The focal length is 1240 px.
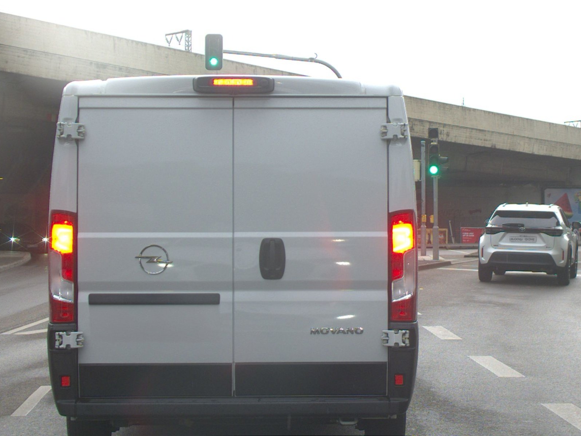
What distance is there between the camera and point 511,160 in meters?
65.8

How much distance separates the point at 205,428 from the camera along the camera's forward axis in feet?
22.6

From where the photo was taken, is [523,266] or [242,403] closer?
[242,403]

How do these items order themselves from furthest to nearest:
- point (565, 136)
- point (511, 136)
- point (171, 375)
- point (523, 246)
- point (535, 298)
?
point (565, 136)
point (511, 136)
point (523, 246)
point (535, 298)
point (171, 375)

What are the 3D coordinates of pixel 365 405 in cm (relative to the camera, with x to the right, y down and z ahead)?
(40, 100, 666)

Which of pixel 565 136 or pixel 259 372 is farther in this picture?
pixel 565 136

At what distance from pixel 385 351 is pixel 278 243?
0.81 meters

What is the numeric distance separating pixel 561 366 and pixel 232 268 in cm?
624

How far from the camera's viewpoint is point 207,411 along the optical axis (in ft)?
21.9

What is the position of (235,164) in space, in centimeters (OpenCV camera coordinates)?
(-29, -28, 669)

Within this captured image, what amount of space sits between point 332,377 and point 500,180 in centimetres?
6648

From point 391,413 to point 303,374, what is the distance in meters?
0.51

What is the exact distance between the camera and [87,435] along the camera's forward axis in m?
7.01

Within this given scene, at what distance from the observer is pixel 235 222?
6.68m

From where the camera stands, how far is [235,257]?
6677 millimetres

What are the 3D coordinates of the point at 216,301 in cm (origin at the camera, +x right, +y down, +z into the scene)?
(-40, 44, 671)

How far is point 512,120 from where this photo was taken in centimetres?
6067

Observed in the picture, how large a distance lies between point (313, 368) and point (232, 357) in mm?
437

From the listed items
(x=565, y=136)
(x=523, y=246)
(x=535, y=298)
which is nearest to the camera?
(x=535, y=298)

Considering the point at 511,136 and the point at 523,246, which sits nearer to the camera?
the point at 523,246

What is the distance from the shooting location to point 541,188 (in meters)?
71.8

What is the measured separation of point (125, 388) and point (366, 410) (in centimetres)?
128

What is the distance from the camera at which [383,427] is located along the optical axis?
669cm
